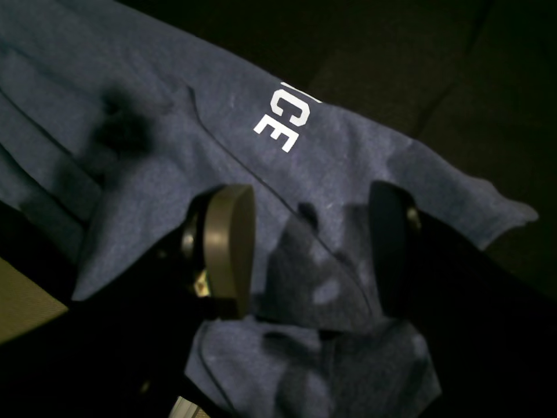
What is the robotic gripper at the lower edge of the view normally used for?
It is normally used for grasping and holding objects.

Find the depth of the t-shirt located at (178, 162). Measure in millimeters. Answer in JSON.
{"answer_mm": 188}

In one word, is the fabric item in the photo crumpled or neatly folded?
Crumpled

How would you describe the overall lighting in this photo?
Dim, with deep shadows

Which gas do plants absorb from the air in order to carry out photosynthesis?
Carbon dioxide

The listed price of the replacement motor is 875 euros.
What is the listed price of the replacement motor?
875 euros

